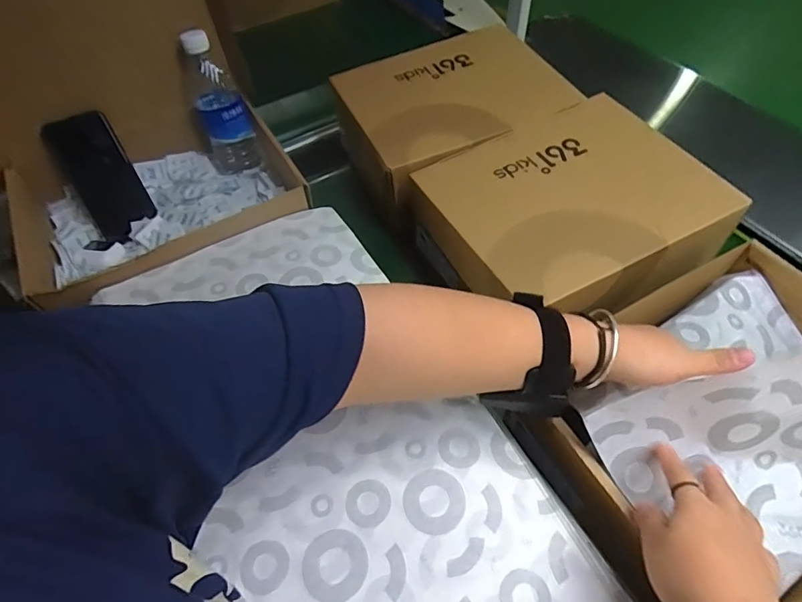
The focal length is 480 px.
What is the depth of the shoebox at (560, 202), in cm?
56.7
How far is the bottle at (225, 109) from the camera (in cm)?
58.8
